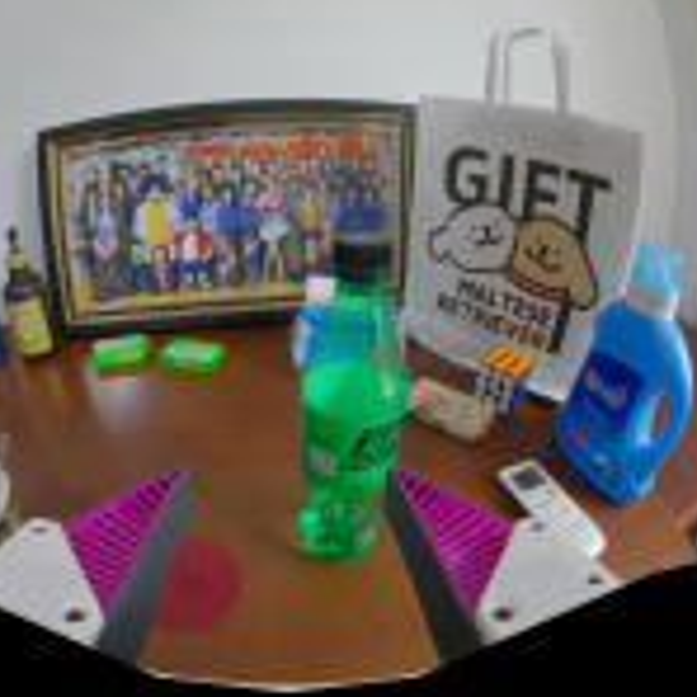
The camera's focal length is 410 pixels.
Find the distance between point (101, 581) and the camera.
7.4 cm

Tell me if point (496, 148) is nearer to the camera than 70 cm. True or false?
True

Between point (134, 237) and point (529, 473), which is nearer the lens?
Point (529, 473)

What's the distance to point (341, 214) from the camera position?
62.8 cm

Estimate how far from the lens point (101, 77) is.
47.1 cm

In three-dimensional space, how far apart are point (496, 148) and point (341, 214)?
27.8 cm

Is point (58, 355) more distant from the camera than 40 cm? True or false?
True

